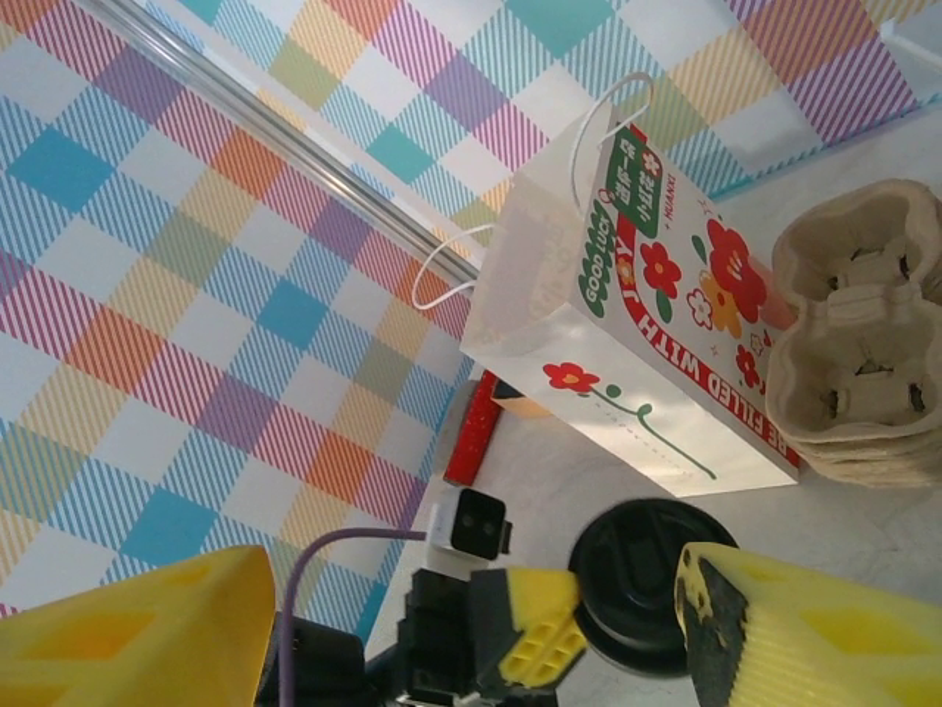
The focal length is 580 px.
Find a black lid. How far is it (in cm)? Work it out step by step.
Position in the image: (626, 556)
Opposite edges: (610, 658), (673, 499)
Size in the image = sqrt((673 - 610)^2 + (658 - 499)^2) = 171 px
Actual size: about 8.0 cm
Distance from the camera = focal length * actual size / size in the image = 580 * 8.0 / 171 = 27.1 cm
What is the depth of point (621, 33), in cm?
62.2
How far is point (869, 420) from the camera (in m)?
0.384
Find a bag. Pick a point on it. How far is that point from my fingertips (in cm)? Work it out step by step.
Where the fingertips would meet: at (473, 574), depth: about 9.3 cm
Bag: at (626, 310), depth: about 37.2 cm
Ahead = object depth - fingertip depth = 37.2 - 9.3 = 27.9 cm
Right of the fingertips: about 10.3 cm
Down from the fingertips: about -6.4 cm
Distance = sqrt(ahead^2 + right^2 + down^2) = sqrt(27.9^2 + 10.3^2 + (-6.4)^2) = 30.4 cm
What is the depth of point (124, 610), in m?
0.071
